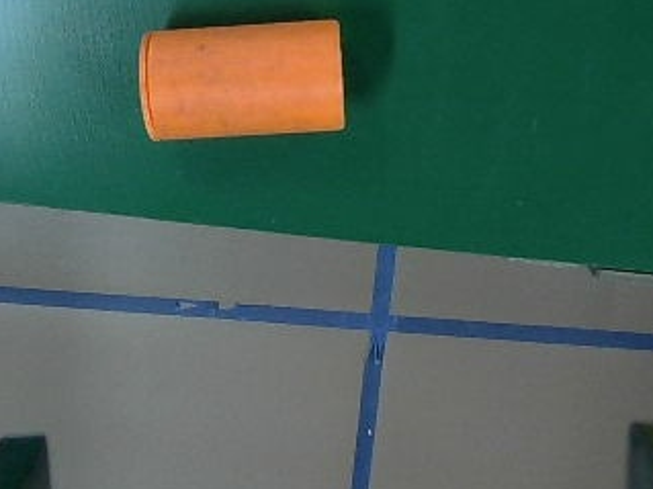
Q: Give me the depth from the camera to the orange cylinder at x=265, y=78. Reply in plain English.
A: From where the picture was taken, the orange cylinder at x=265, y=78 is about 0.376 metres away.
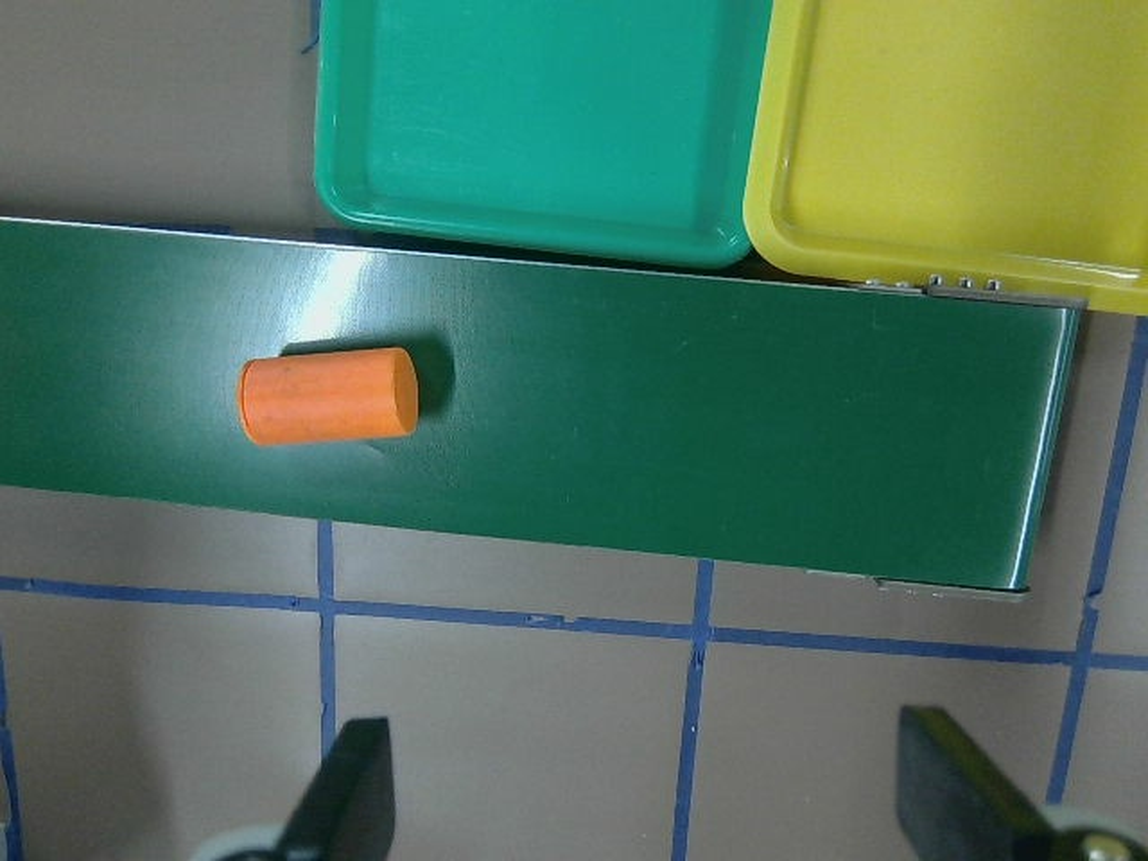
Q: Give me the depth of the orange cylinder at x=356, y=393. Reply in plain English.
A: From where the picture was taken, the orange cylinder at x=356, y=393 is about 0.418 metres away.
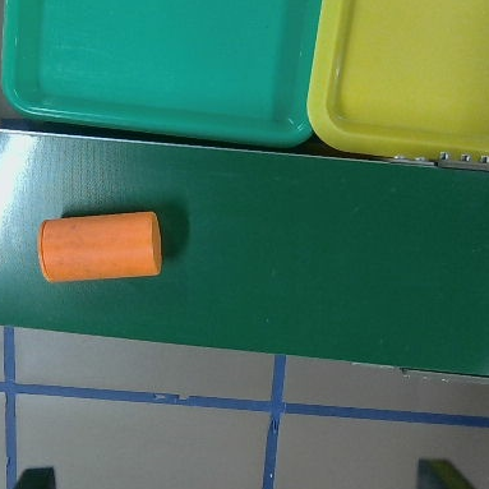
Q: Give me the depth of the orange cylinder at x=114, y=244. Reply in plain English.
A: From where the picture was taken, the orange cylinder at x=114, y=244 is about 0.412 metres away.
